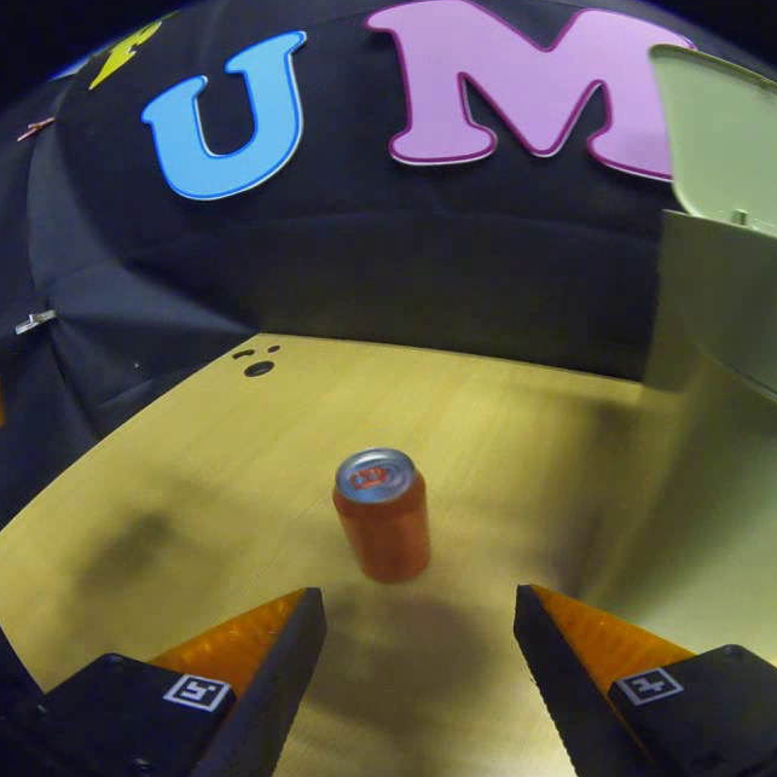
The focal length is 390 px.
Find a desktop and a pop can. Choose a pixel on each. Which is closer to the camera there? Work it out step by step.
Desktop: at (184, 506), depth: about 37.7 cm
Pop can: at (382, 514), depth: about 22.8 cm
Depths: 22.8 < 37.7
Answer: pop can
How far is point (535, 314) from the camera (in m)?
0.460
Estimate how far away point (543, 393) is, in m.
0.488
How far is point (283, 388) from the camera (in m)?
0.563
